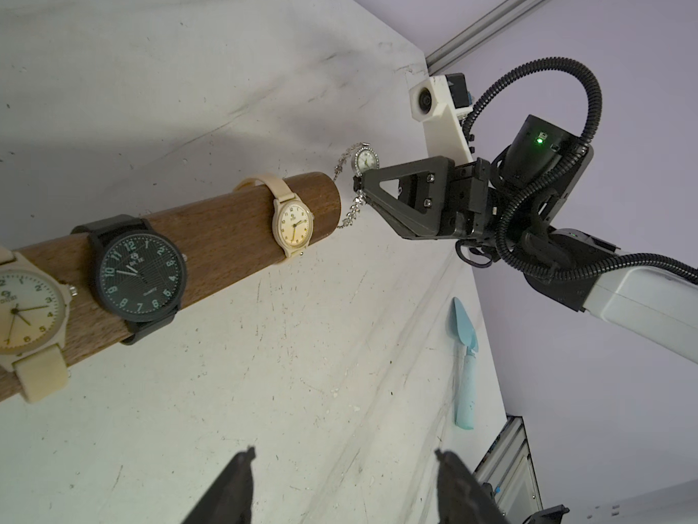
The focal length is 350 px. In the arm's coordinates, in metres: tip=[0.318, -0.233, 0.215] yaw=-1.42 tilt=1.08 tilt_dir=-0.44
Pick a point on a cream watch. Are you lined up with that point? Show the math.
Cream watch: pixel (8, 307)
Where the gripper would land, going straight down: (129, 437)
Gap right in the image ≈ -0.075 m
Gap up in the image ≈ 0.048 m
Image right, in the arm's axes = (cos(yaw), sin(yaw)) = (cos(-1.42), sin(-1.42)) = (0.150, -0.989)
Image up, in the arm's axes = (-sin(yaw), cos(yaw)) = (0.989, 0.150)
Move = gap right · image right + gap up · image up = -0.075 · (0.150, -0.989) + 0.048 · (0.989, 0.150) = (0.036, 0.081) m
New position = tip + move = (0.318, -0.233) + (0.036, 0.081) = (0.354, -0.152) m
Length of the move = √(0.036² + 0.081²) = 0.089 m
Lined up (within 0.02 m)? 0.089 ≥ 0.02, so no
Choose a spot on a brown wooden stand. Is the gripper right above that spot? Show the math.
Brown wooden stand: pixel (226, 253)
Where the gripper would land, going straight down: (129, 437)
Gap right in the image ≈ 0.009 m
Gap up in the image ≈ 0.097 m
Image right, in the arm's axes = (cos(yaw), sin(yaw)) = (cos(-1.42), sin(-1.42)) = (0.150, -0.989)
Image up, in the arm's axes = (-sin(yaw), cos(yaw)) = (0.989, 0.150)
Move = gap right · image right + gap up · image up = 0.009 · (0.150, -0.989) + 0.097 · (0.989, 0.150) = (0.097, 0.006) m
New position = tip + move = (0.318, -0.233) + (0.097, 0.006) = (0.415, -0.227) m
Length of the move = √(0.097² + 0.006²) = 0.097 m
Lined up (within 0.02 m)? 0.097 ≥ 0.02, so no
